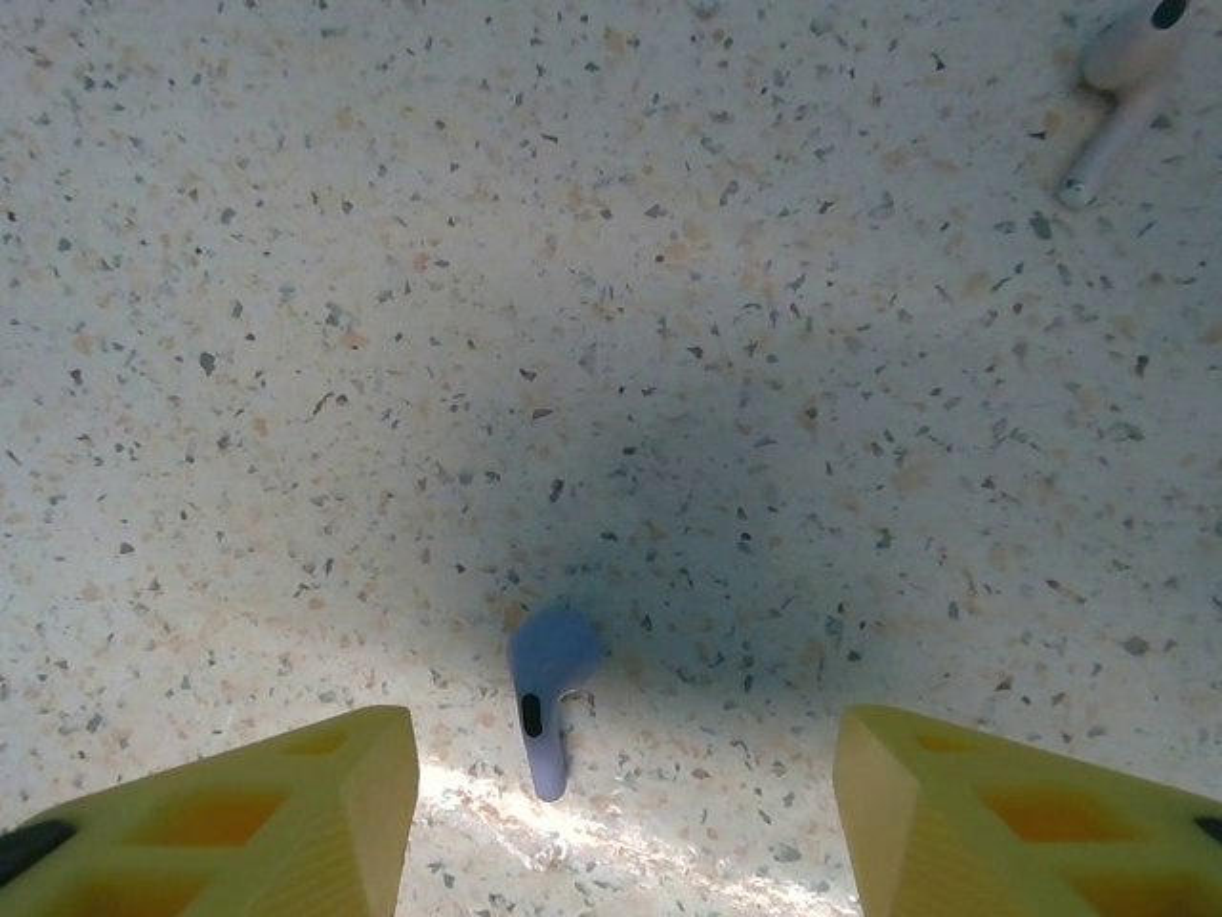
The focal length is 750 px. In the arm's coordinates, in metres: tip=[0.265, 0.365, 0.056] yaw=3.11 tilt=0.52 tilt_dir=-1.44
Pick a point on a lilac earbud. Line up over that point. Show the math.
Lilac earbud: pixel (558, 650)
Going straight down, the gripper lands at: (646, 670)
Offset right in the picture ≈ -0.014 m
Offset up in the picture ≈ 0.006 m
Picture right, in the arm's axes = (cos(yaw), sin(yaw)) = (cos(3.11), sin(3.11)) = (-1.000, 0.032)
Picture up, in the arm's axes = (-sin(yaw), cos(yaw)) = (-0.032, -1.000)
Move = offset right · picture right + offset up · picture up = -0.014 · (-1.000, 0.032) + 0.006 · (-0.032, -1.000) = (0.014, -0.006) m
Target = tip + move = (0.265, 0.365) + (0.014, -0.006) = (0.279, 0.359) m
Length of the move = √(0.014² + (-0.006)²) = 0.015 m
Lined up already (within 0.02 m)? 0.015 < 0.02, so yes
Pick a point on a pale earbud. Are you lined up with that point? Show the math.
Pale earbud: pixel (1131, 62)
Going straight down, the gripper lands at: (646, 670)
Offset right in the picture ≈ 0.081 m
Offset up in the picture ≈ 0.100 m
Picture right, in the arm's axes = (cos(yaw), sin(yaw)) = (cos(3.11), sin(3.11)) = (-1.000, 0.032)
Picture up, in the arm's axes = (-sin(yaw), cos(yaw)) = (-0.032, -1.000)
Move = offset right · picture right + offset up · picture up = 0.081 · (-1.000, 0.032) + 0.100 · (-0.032, -1.000) = (-0.084, -0.097) m
Target = tip + move = (0.265, 0.365) + (-0.084, -0.097) = (0.181, 0.268) m
Length of the move = √((-0.084)² + (-0.097)²) = 0.128 m
Lined up (within 0.02 m)? 0.128 ≥ 0.02, so no
